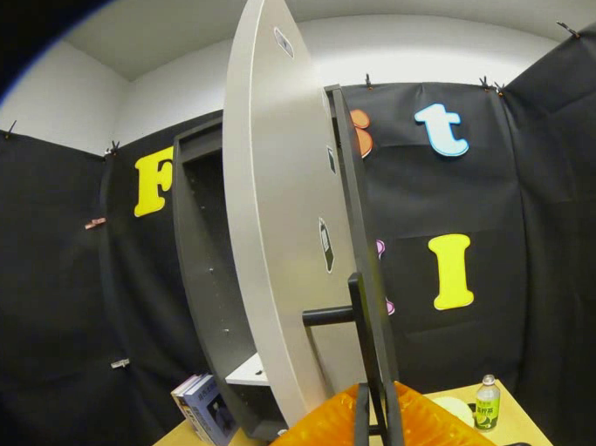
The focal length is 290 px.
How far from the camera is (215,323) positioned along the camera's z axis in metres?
0.564

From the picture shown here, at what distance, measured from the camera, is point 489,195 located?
87.2 cm

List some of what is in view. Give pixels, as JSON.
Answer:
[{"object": "open shoe cabinet door", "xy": [280, 226]}, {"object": "dark door handle", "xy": [366, 348]}]

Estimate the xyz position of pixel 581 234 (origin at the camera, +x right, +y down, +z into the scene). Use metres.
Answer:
(0.836, -0.001, 0.547)

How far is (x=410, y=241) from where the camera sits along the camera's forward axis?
0.907m

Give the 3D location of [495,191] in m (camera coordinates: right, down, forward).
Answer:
(0.707, -0.163, 0.869)

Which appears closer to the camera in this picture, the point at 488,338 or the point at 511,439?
the point at 511,439

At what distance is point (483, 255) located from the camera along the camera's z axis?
33.44 inches

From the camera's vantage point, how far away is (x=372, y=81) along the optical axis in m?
1.030

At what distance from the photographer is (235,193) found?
124 mm

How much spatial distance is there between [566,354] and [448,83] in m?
1.313

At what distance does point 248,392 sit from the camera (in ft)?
1.873

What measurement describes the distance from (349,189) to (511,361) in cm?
104.5

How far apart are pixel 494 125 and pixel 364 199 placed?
0.891 m

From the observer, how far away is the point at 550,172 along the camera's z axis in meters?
0.683

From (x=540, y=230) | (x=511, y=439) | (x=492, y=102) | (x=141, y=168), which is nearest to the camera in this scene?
(x=511, y=439)

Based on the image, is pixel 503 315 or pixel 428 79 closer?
pixel 503 315

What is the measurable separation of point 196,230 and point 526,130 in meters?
1.159
